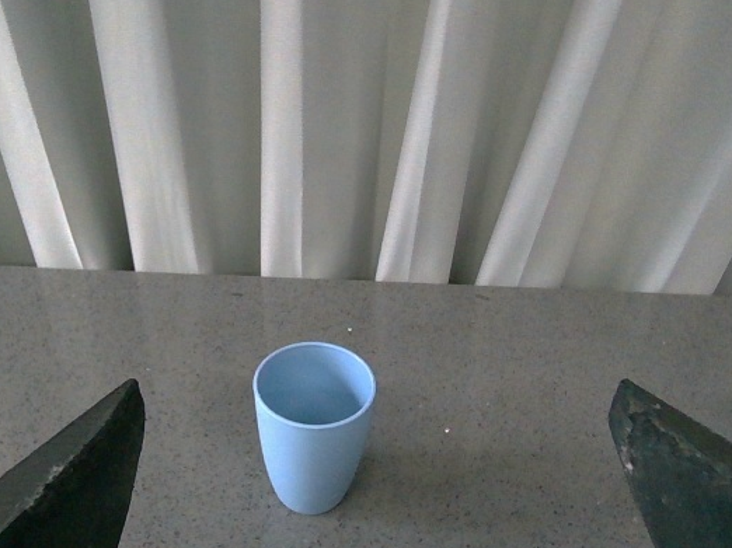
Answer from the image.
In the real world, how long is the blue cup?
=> That's around 12 centimetres.
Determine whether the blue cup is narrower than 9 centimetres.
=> Yes
